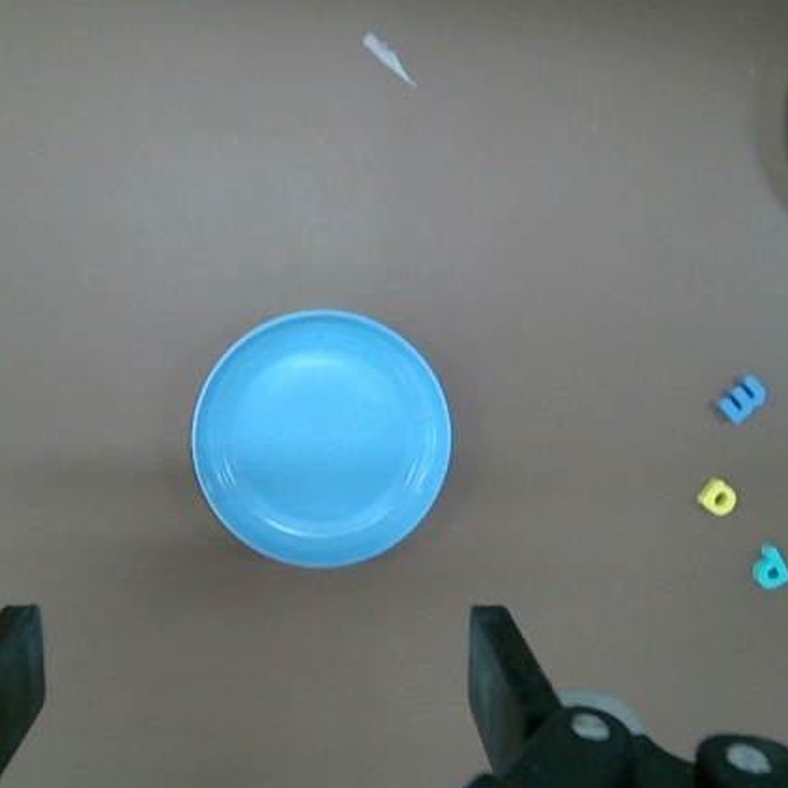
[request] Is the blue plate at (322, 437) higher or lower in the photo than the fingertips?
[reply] higher
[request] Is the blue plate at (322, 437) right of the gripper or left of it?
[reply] right
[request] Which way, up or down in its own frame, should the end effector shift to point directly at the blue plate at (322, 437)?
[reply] down
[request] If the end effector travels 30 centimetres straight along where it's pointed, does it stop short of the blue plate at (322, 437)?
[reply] yes
